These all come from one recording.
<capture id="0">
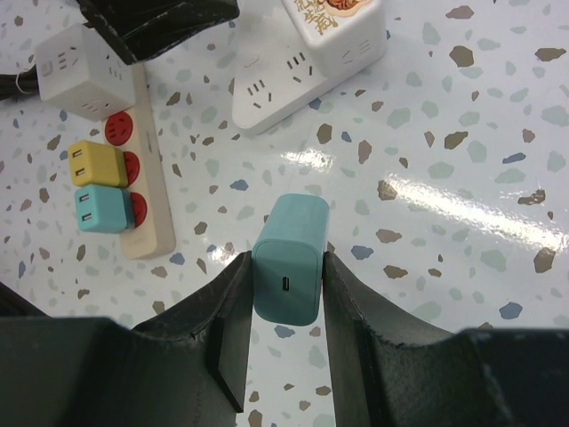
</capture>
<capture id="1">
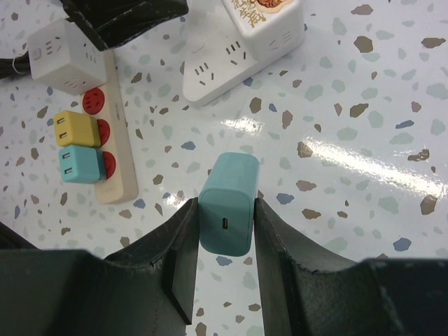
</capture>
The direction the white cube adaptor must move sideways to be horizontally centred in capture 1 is right.
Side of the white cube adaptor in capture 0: left.
